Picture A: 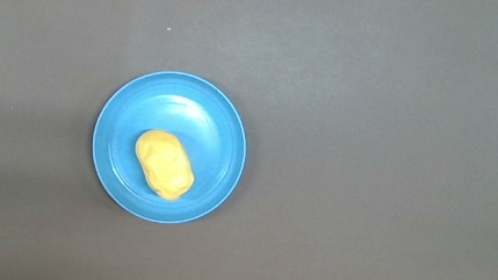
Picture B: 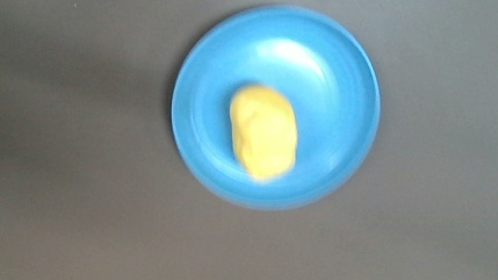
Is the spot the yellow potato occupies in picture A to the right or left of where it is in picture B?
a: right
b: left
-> b
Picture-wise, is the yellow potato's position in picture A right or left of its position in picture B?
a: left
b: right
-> a
